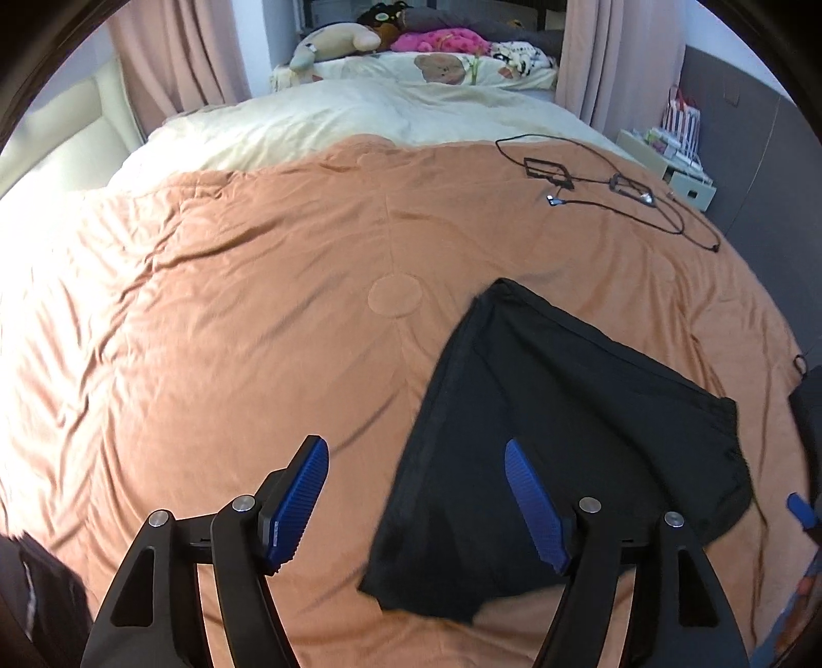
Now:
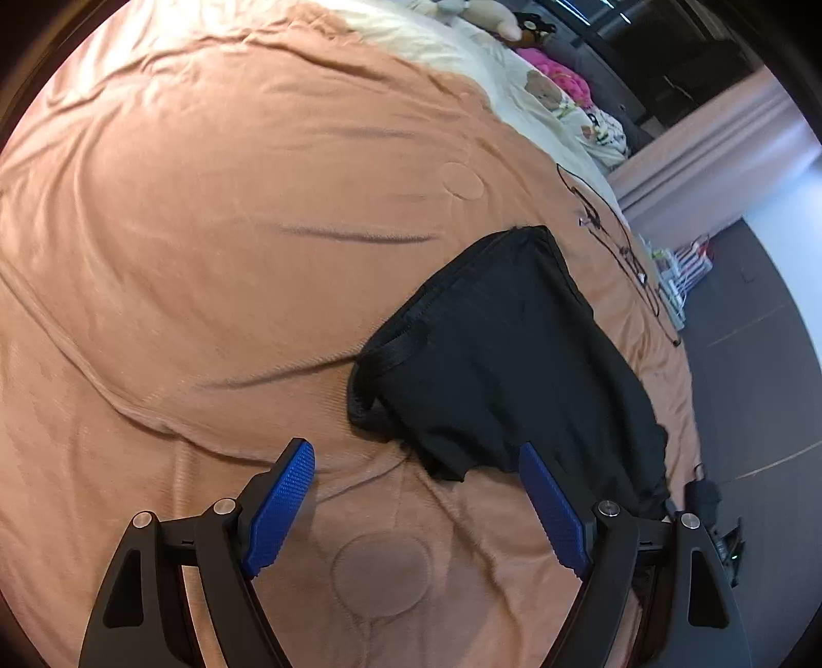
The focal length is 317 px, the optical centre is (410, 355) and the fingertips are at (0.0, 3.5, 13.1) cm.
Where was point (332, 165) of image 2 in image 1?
[280, 382]
